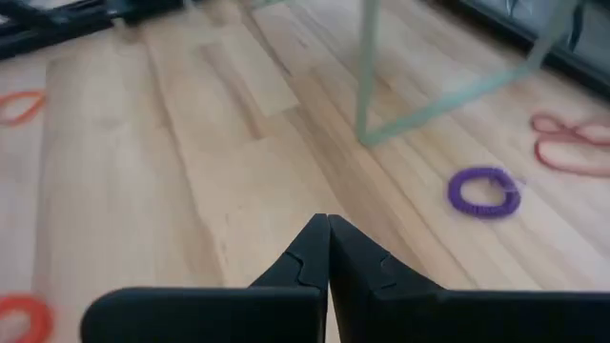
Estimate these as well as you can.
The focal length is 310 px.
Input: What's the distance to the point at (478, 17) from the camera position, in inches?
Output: 14.9 in
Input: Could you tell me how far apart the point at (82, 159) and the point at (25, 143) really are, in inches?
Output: 3.3 in
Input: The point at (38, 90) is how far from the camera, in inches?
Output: 15.4 in
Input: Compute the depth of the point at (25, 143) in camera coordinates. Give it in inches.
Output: 13.2 in
